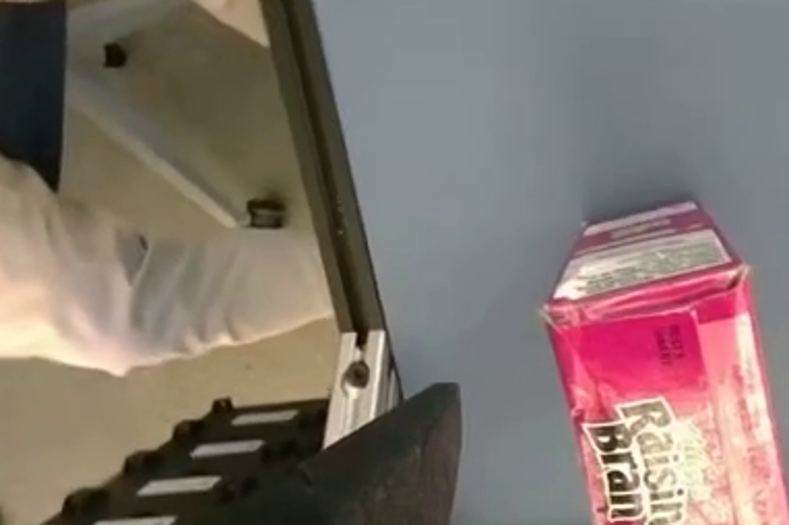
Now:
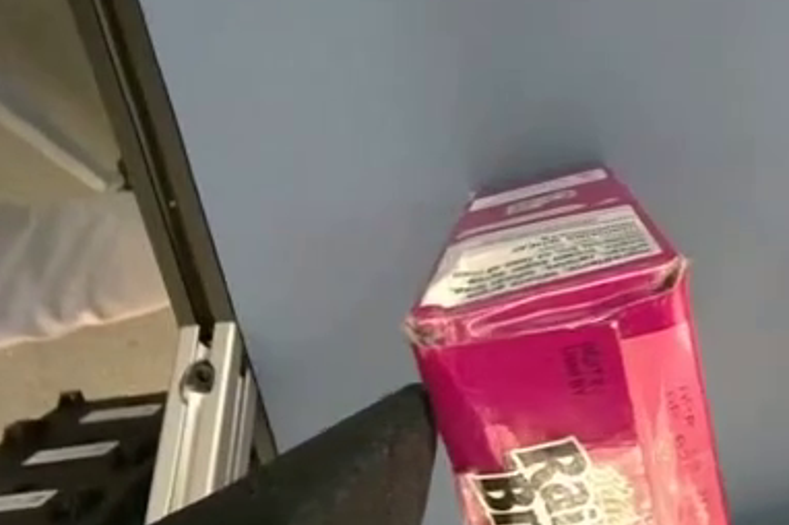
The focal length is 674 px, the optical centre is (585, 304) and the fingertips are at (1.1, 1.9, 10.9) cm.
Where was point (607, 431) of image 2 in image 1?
[686, 393]
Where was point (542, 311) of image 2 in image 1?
[641, 302]
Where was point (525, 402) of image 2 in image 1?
[628, 369]
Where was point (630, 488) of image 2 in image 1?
[704, 439]
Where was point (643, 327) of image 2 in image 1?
[714, 316]
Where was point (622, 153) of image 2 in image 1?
[709, 190]
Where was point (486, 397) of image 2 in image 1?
[599, 364]
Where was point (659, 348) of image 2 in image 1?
[726, 332]
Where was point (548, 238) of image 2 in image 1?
[647, 253]
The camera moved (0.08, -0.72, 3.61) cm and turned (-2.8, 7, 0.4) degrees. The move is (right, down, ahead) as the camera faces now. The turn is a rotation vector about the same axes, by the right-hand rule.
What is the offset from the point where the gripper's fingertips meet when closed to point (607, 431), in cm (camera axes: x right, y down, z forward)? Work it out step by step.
Same point in image 1: (686, 393)
Lens distortion: small
Corrected for the turn = (686, 393) rotated by (2.8, -7, -0.4) degrees = (603, 358)
Parallax in y = 358 − 431 = -73 px
Pixels from centre = 358 − 304 = 54 px
Depth = (focal length × move down − pixels from centre × move ahead) / parallax = (674 × (-0.72) − 54 × 3.61) / (-73) = (-485.28 − 194.94) / (-73) = -680.22 / (-73) = 9.3 cm
Right of the camera = (x − centre x) × depth / focal length = (607 − 585) × 9.3 / 674 = 0.3 cm
Down from the camera = (y − centre y) × depth / focal length = (431 − 304) × 9.3 / 674 = 1.8 cm
Offset = (right, down, depth) − fingertips = (0.3, 1.8, 9.3) − (1.1, 1.9, 10.9) = (-0.8, -0.1, -1.6) cm
Would the fingertips close on that exact spot? yes
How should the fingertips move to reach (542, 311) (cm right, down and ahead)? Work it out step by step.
Same point in image 1: (641, 302)
Lens distortion: small
Corrected for the turn = (641, 302) rotated by (2.8, -7, -0.4) degrees = (558, 269)
Parallax in y = 269 − 311 = -42 px
Pixels from centre = 269 − 304 = -35 px
Depth = (focal length × move down − pixels from centre × move ahead) / parallax = (674 × (-0.72) − (-35) × 3.61) / (-42) = (-485.28 − (-126.35)) / (-42) = -358.93 / (-42) = 8.5 cm
Right of the camera = (x − centre x) × depth / focal length = (542 − 585) × 8.5 / 674 = -0.5 cm
Down from the camera = (y − centre y) × depth / focal length = (311 − 304) × 8.5 / 674 = 0.1 cm
Offset = (right, down, depth) − fingertips = (-0.5, 0.1, 8.5) − (1.1, 1.9, 10.9) = (-1.6, -1.8, -2.4) cm
Would the fingertips close on that exact spot? no
